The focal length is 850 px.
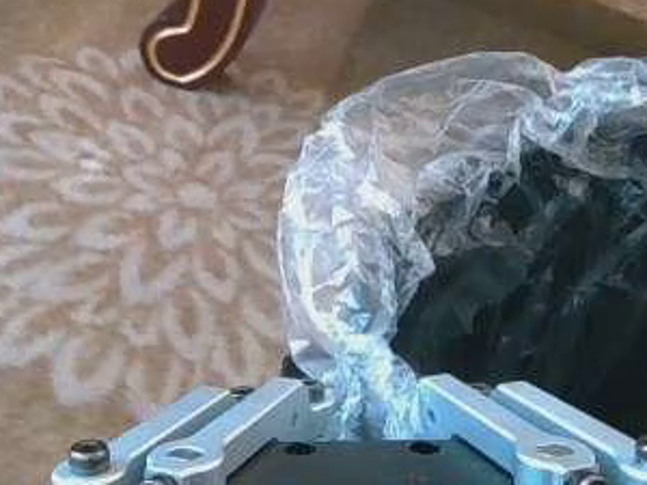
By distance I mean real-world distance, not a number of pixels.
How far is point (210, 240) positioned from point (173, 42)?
0.722 feet

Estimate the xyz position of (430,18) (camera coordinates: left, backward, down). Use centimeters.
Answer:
(-13.6, -106.9, -28.7)

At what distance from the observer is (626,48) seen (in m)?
1.193

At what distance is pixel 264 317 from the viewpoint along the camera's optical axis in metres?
0.611

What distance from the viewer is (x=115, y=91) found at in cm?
75.4

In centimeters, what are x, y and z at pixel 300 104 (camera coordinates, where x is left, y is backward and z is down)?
(2.3, -82.9, -13.6)

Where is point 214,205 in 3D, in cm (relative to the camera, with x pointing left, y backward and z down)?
(8.8, -68.3, -3.0)

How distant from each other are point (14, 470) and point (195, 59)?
0.424m

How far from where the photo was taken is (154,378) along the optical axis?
0.544m

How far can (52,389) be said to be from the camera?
1.694 feet

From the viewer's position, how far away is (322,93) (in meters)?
0.855

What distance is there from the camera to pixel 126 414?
519 mm

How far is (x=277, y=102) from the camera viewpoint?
2.689 feet

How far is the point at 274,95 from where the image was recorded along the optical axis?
82.8 cm
